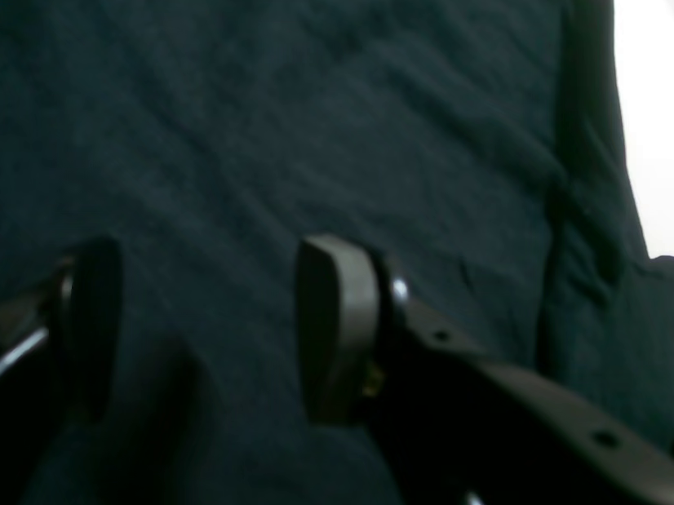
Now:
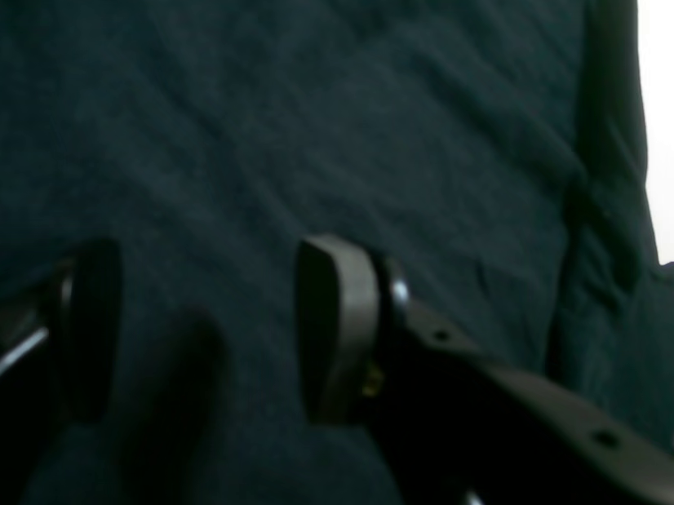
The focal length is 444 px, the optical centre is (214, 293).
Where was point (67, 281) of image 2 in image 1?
[67, 279]
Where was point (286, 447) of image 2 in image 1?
[278, 437]
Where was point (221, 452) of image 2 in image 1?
[217, 442]
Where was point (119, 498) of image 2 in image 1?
[122, 484]
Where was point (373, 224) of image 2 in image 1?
[355, 228]
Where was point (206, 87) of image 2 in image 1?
[193, 109]
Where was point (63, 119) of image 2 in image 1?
[64, 142]
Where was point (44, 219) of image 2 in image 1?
[49, 231]
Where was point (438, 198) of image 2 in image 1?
[418, 202]
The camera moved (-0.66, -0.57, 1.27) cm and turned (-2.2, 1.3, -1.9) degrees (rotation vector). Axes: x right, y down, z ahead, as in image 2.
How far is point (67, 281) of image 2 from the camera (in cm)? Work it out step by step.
In image 1: (67, 279)
Lens distortion: small
With the camera's turn undone = (67, 279) rotated by (2.2, -1.3, 1.9) degrees = (56, 257)
Parallax in y = 257 - 281 = -24 px
Pixels from centre = 257 - 293 = -36 px
Depth = (focal length * move down - pixels from centre * move ahead) / parallax = (444 * (-0.57) - (-36) * 1.27) / (-24) = (-253.08 - (-45.72)) / (-24) = -207.36 / (-24) = 8.6 cm
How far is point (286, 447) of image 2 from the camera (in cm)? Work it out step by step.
In image 1: (278, 437)
Lens distortion: small
With the camera's turn undone = (278, 437) rotated by (2.2, -1.3, 1.9) degrees = (263, 420)
Parallax in y = 420 - 447 = -27 px
Pixels from centre = 420 - 293 = 127 px
Depth = (focal length * move down - pixels from centre * move ahead) / parallax = (444 * (-0.57) - 127 * 1.27) / (-27) = (-253.08 - 161.29) / (-27) = -414.37 / (-27) = 15.3 cm
